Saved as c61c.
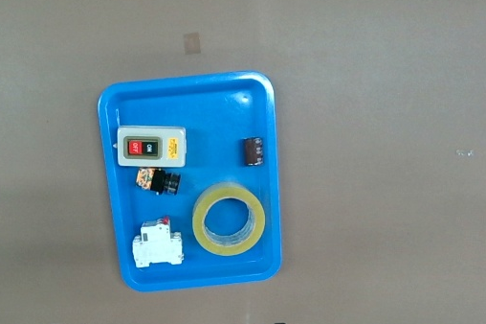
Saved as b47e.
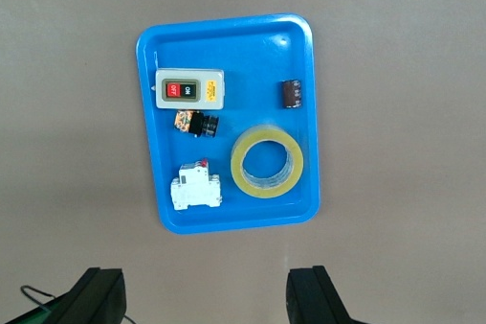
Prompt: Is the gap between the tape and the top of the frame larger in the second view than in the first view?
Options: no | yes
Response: no

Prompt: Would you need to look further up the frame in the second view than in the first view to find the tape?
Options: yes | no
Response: yes

